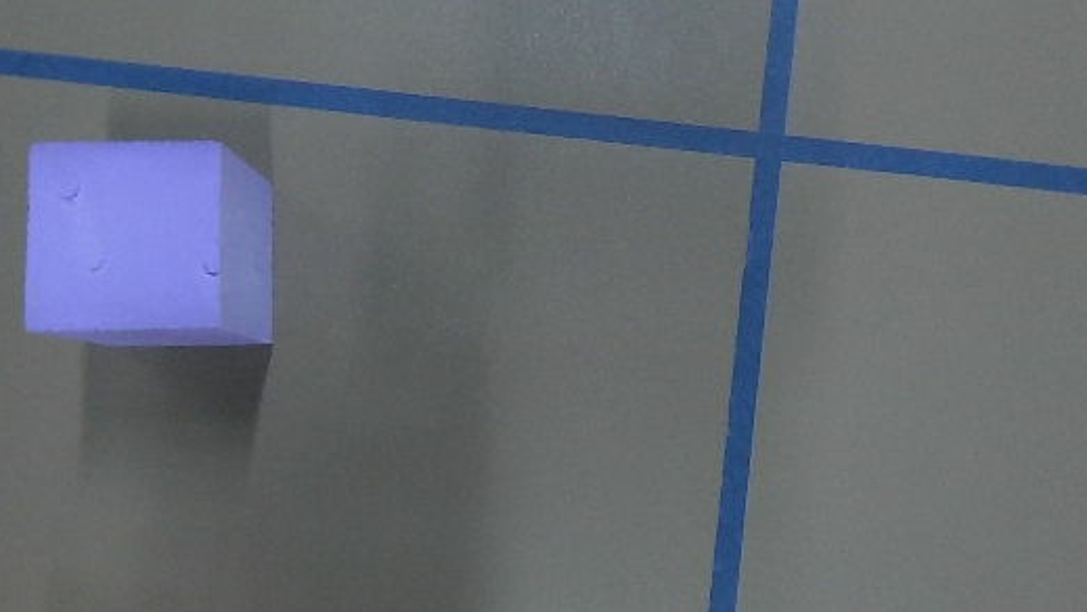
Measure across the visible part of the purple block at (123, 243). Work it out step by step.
True size ≈ 8.0 cm
Opposite edges: (26, 243), (271, 243)
Size in the image = 271 − 26 = 245 px
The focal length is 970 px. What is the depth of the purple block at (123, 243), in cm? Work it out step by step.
Depth = focal length × true size / size in the image = 970 × 8.0 / 245 = 31.7 cm
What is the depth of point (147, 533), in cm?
35.9
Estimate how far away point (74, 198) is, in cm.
30.6
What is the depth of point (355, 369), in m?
0.36
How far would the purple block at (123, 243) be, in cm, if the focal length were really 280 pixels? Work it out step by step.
Depth = focal length × true size / size in the image = 280 × 8.0 / 245 = 9.1 cm
